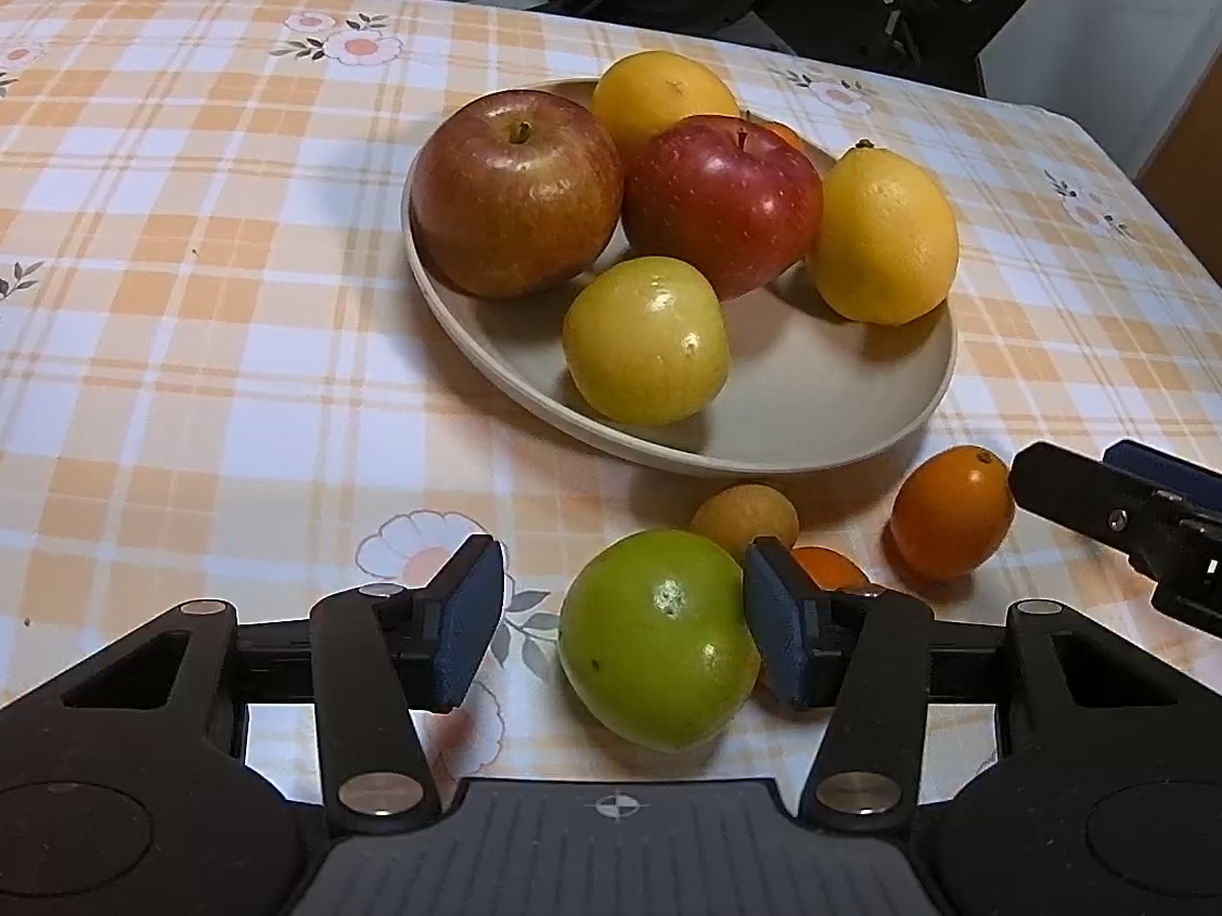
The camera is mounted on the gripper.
Q1. If this scene were split into depth-ordered layers for compositing, would the layer for the green fruit near (656,649) sit below the layer for the red apple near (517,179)?
A1. No.

Q2. Suppose the green fruit near (656,649) and the red apple were shifted, keeping their distances from the camera, so it looked straight through both. Which would be at the back, the green fruit near (656,649) or the red apple?
A2. The red apple.

Q3. If this photo were rotated 180 degrees, which would then sit nearer the top edge, the red apple or the green fruit near (656,649)?
A3. The green fruit.

